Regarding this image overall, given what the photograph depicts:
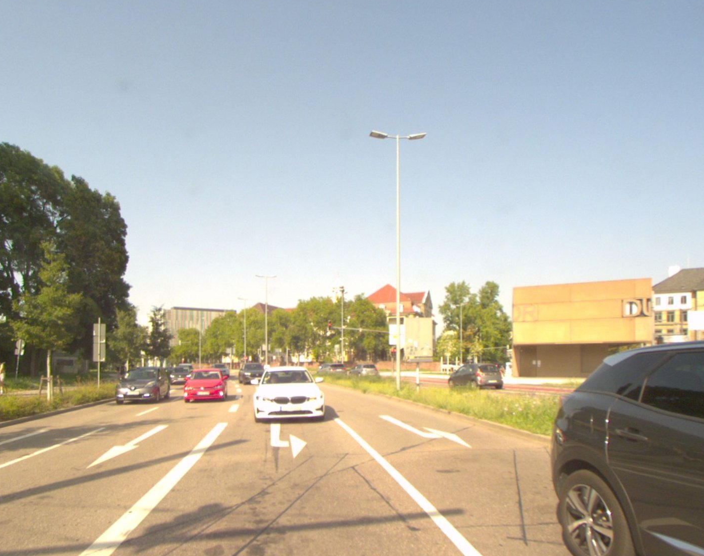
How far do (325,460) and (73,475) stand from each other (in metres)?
4.10

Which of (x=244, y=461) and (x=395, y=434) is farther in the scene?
(x=395, y=434)

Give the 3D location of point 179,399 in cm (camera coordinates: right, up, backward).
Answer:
(-851, -584, -2083)

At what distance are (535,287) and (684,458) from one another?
39.8 metres

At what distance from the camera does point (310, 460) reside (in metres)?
7.38

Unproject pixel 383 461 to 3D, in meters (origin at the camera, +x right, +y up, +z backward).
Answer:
(0.52, -3.02, -7.32)

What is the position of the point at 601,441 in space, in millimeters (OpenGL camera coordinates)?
(1600, -1077, -3133)

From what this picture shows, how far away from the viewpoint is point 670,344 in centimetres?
2894

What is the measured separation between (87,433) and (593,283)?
38249 mm

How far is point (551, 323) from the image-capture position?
1556 inches

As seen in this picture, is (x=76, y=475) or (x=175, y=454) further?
(x=175, y=454)

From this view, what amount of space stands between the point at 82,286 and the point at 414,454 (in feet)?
112

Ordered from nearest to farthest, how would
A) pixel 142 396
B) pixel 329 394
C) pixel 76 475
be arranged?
pixel 76 475
pixel 142 396
pixel 329 394

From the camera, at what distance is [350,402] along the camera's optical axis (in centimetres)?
1806

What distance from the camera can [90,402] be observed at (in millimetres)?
17236

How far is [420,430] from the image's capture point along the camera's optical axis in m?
10.6

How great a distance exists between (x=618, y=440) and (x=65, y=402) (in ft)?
59.8

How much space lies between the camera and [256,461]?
716 centimetres

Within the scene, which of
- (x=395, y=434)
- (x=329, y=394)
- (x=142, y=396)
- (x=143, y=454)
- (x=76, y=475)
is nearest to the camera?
(x=76, y=475)

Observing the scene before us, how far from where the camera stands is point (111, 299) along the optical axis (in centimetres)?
3995

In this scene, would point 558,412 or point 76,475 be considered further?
point 76,475

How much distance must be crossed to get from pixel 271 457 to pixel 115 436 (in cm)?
485

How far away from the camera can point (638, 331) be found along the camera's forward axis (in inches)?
1484
